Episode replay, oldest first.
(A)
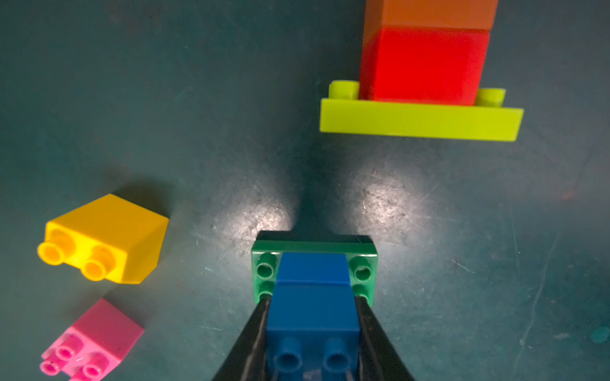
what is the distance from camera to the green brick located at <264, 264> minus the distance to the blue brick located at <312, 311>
3.5 cm
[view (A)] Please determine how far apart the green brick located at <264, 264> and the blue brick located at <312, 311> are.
4.2 cm
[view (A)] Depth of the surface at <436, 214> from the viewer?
11.8 cm
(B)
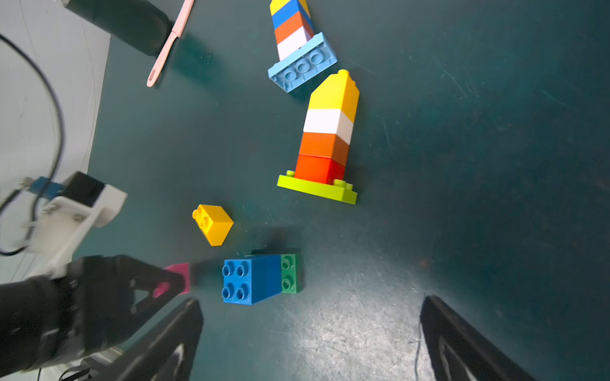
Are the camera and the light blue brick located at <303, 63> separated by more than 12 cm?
yep
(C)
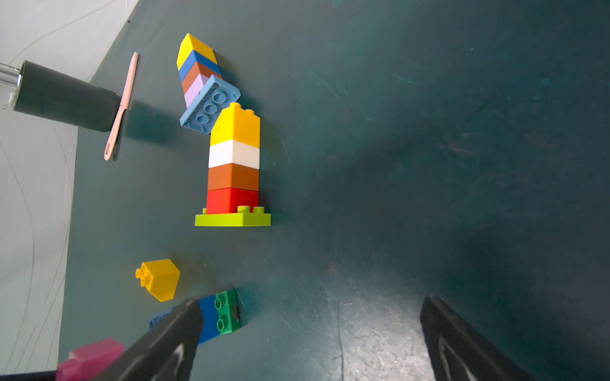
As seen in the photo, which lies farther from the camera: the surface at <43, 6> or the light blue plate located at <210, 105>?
the surface at <43, 6>
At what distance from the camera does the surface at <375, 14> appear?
16.8 cm
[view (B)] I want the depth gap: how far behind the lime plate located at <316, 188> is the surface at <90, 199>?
3.6 cm
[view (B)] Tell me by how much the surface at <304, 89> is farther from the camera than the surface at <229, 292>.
5.4 cm
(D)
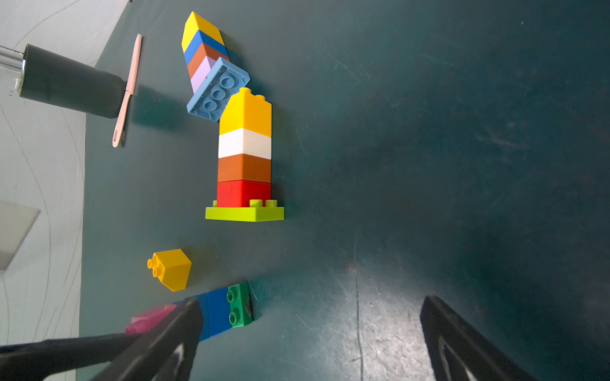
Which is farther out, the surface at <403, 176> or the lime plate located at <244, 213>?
the lime plate located at <244, 213>
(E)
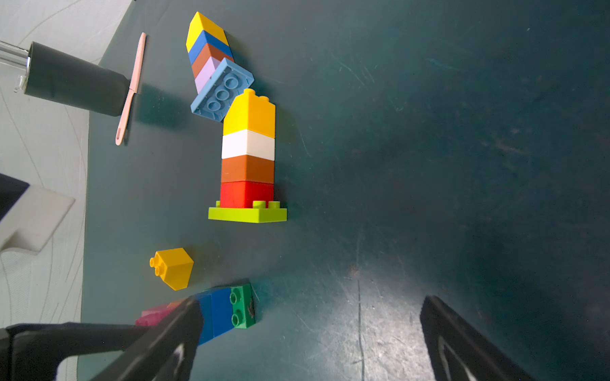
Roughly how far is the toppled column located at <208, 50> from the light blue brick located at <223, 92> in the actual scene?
4.0 cm
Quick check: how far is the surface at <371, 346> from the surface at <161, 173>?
33.4 cm
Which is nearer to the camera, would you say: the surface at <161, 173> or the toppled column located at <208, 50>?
the toppled column located at <208, 50>
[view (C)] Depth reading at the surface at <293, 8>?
21.6 cm
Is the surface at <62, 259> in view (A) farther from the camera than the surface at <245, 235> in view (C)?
nope
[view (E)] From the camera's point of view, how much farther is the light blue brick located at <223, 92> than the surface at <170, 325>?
15.0 cm
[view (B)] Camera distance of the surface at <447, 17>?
18.4 cm
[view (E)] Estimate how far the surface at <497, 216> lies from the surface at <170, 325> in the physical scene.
15.0 cm
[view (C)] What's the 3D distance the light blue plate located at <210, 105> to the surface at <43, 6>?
60.9 cm
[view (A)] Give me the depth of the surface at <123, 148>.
11.2 cm
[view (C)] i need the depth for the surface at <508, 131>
11.8 cm
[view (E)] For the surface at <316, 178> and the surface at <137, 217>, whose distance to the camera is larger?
the surface at <137, 217>
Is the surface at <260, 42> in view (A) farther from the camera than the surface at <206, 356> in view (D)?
nope
